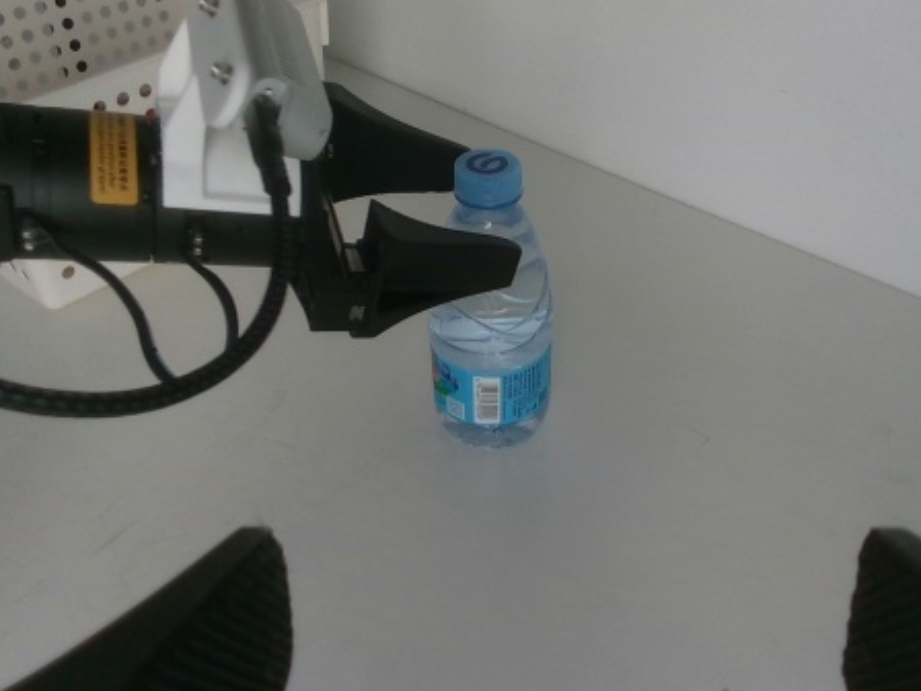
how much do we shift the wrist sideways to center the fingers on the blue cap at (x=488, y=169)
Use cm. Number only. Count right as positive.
-2.5
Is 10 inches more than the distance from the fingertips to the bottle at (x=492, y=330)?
No.
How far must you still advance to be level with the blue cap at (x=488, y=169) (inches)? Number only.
12.9
